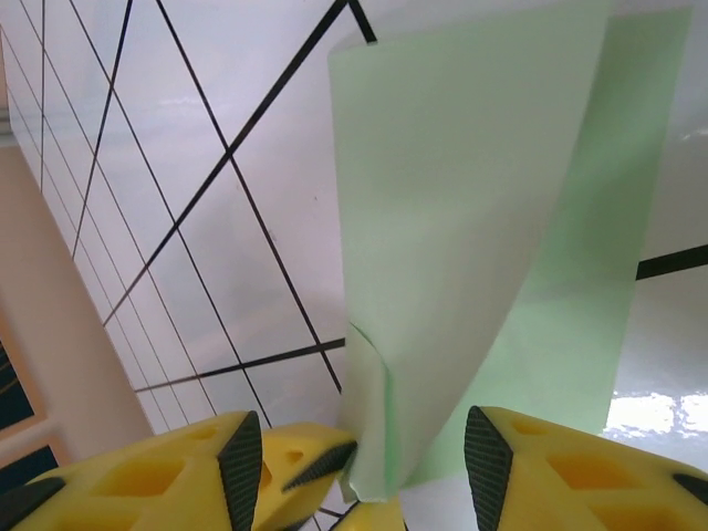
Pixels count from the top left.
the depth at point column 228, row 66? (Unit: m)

0.180

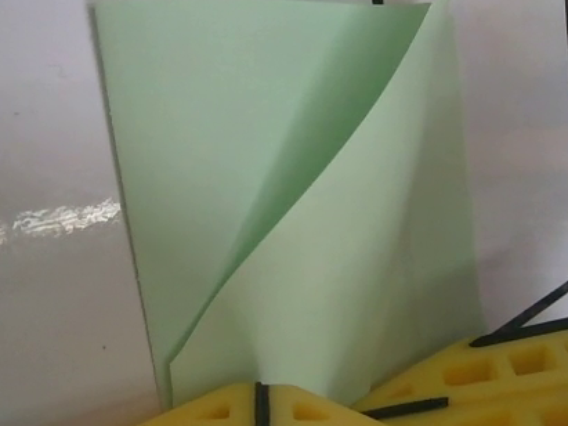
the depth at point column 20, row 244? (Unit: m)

0.070

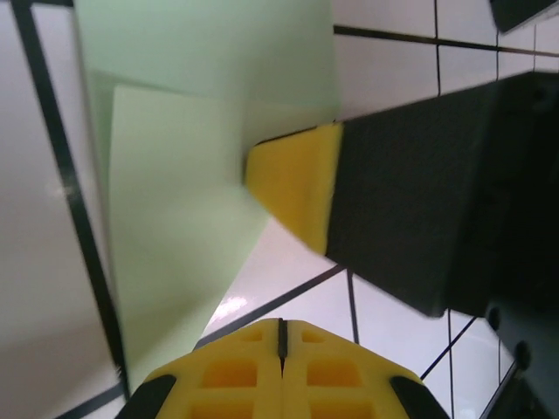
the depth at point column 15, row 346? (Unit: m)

0.079

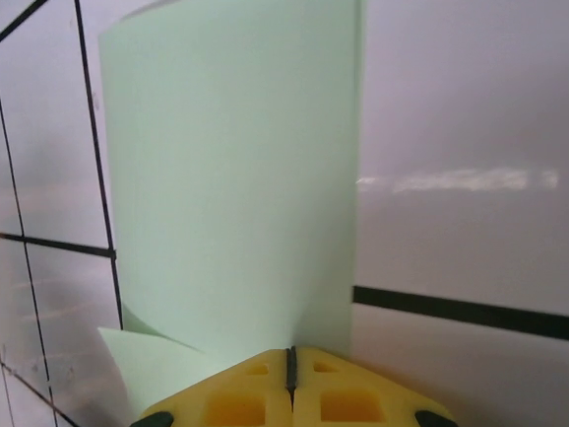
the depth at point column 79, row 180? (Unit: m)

0.157

